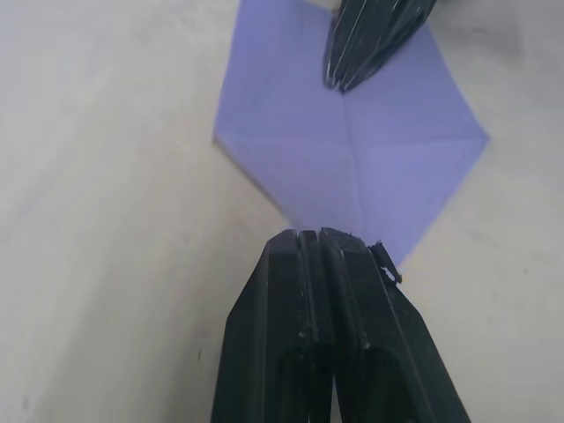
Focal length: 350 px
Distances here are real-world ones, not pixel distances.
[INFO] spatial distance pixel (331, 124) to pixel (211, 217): 54 mm
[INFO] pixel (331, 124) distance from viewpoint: 124 mm
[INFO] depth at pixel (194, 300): 96 mm
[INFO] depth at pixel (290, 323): 57 mm
